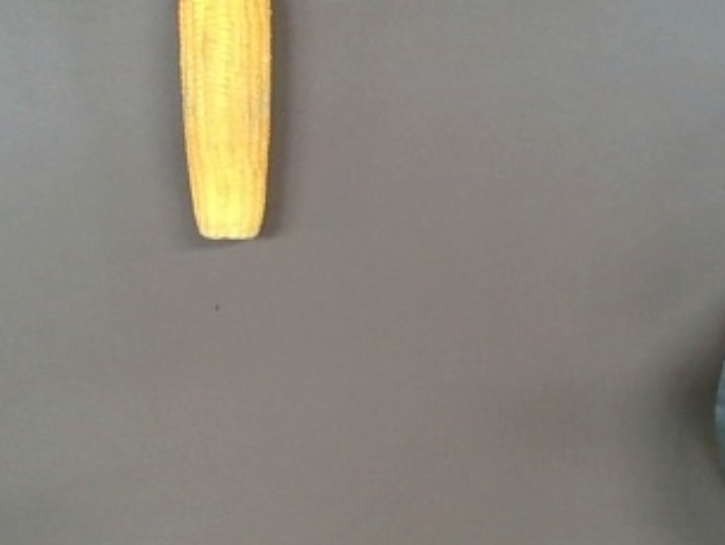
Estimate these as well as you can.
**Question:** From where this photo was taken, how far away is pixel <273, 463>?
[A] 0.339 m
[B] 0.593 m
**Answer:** B

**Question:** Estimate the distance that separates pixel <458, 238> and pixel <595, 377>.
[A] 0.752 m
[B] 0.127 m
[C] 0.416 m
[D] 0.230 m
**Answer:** B

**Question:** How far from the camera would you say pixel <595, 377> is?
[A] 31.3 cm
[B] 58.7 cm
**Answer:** B

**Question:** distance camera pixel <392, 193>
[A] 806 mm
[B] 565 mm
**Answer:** B

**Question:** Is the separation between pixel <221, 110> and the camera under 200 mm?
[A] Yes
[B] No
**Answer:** B

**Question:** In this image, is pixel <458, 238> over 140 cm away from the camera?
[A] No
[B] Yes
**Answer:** A

